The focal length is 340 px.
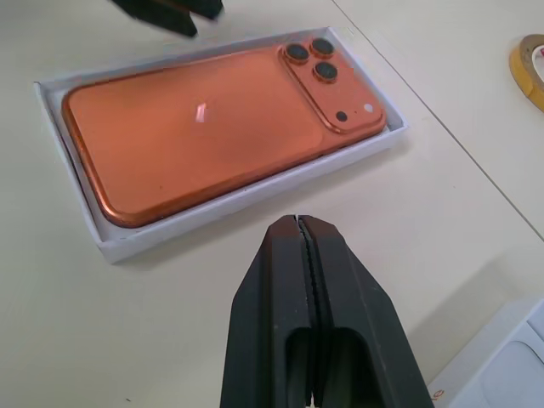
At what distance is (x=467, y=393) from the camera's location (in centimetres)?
15.6

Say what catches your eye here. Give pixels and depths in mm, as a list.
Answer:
- white box (136,245): 151 mm

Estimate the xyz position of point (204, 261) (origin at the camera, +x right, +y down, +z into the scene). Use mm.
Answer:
(-30, 27, 160)

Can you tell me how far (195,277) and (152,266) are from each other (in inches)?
0.80

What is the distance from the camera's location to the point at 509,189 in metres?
0.233

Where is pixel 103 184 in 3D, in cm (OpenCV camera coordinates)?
(-7.3, -0.9, 14.9)

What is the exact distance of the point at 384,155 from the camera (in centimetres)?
22.2

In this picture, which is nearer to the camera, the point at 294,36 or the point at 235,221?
the point at 235,221

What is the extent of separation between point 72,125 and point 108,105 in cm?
2.0

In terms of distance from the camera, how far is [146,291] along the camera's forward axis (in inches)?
5.91

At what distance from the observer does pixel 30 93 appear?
0.606 feet

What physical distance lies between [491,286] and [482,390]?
6.0cm

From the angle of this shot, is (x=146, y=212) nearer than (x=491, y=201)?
Yes

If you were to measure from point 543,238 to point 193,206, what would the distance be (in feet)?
0.744

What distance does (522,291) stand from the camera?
19.4 cm

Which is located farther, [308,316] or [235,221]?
[235,221]

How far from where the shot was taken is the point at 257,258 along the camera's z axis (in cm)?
7.7

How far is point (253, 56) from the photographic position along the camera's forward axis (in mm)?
210
